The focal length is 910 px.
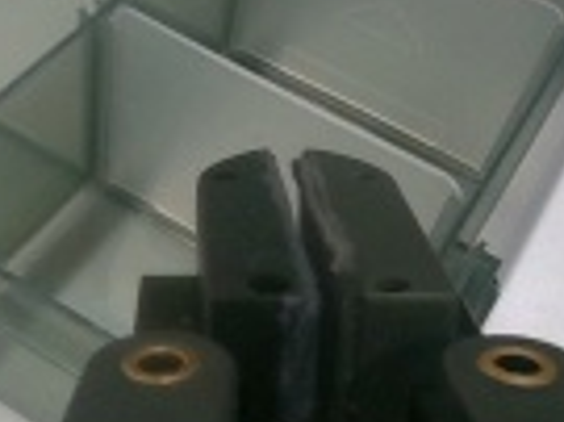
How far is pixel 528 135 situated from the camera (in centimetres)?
14.6

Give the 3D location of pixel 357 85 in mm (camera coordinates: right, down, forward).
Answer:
(15, -25, 191)

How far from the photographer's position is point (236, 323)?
7.8 cm

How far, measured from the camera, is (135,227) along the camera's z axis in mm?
167

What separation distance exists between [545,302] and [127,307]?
0.080 metres

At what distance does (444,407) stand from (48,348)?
5.5 centimetres

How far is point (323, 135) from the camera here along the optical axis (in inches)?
5.31

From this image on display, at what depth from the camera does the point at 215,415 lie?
0.212 feet

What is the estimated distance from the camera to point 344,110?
0.637 ft

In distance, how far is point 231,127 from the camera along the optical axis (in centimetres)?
14.3

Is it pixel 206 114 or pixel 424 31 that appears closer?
pixel 206 114

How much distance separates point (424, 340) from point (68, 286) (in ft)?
0.305

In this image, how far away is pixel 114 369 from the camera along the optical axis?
0.231 ft

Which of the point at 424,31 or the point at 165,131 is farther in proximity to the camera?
the point at 424,31

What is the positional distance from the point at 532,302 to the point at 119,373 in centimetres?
12.2

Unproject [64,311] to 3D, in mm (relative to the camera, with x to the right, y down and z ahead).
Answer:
(-26, 12, 105)

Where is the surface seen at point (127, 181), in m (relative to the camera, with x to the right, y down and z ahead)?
(-0.029, -0.005, 0.166)

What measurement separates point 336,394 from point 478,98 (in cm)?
11.0

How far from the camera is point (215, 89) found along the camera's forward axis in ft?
0.458
